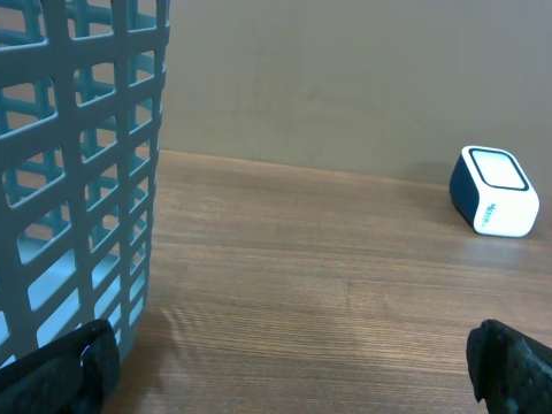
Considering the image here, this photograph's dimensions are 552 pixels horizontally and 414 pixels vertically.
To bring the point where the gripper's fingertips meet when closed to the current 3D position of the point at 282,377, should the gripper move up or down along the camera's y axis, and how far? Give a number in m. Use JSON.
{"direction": "down", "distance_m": 0.094}

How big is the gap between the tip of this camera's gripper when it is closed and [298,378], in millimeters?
208

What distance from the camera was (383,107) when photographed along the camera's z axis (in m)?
0.576

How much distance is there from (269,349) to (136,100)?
0.213 metres

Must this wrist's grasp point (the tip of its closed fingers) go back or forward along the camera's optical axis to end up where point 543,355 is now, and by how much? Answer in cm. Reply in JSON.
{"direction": "back", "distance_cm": 2.5}

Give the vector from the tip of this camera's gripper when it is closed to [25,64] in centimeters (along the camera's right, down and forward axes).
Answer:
(-7.7, -7.5, 1.6)

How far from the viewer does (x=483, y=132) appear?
1.922 feet

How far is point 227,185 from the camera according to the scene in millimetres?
543

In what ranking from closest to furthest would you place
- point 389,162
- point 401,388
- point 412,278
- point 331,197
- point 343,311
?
point 401,388, point 343,311, point 412,278, point 331,197, point 389,162

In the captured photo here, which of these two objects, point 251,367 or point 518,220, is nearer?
point 251,367

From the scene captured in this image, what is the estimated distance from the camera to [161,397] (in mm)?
259

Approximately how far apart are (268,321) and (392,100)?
0.405m

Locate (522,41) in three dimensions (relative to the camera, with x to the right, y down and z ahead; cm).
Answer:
(35.8, -24.0, 51.6)

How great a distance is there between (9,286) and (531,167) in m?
0.722

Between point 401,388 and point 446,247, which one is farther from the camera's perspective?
point 446,247

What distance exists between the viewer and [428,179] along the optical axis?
631 millimetres

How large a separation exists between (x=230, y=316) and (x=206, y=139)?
0.364 meters

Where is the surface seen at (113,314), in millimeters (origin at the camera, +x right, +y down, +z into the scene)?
(-94, 63, 222)

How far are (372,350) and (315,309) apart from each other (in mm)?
62

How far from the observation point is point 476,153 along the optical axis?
53.3cm

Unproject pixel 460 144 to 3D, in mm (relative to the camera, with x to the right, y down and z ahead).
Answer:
(306, -104, 597)

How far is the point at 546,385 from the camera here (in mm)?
67

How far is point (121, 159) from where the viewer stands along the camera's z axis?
0.603 ft

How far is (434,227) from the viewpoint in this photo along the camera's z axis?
50.0 centimetres

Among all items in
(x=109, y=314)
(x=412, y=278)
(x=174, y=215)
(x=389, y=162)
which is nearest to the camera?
(x=109, y=314)

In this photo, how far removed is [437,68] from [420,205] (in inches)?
8.12

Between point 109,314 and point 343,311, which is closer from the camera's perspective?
point 109,314
